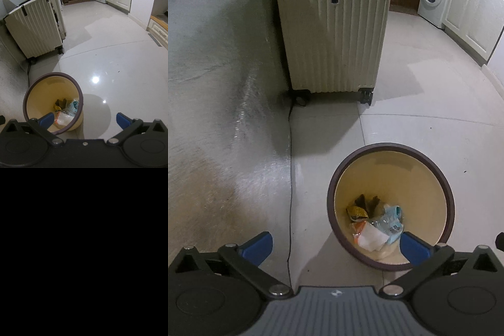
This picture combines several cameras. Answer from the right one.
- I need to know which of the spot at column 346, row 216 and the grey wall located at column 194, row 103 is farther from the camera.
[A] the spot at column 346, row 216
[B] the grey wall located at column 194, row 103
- A
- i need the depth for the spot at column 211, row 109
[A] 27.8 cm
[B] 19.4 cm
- B
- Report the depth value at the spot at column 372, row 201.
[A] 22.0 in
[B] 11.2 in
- A
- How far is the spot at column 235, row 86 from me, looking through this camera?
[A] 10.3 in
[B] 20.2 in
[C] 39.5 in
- A
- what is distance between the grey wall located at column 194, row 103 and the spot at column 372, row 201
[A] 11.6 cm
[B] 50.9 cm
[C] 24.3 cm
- B
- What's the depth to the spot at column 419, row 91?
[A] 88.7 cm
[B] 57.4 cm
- A
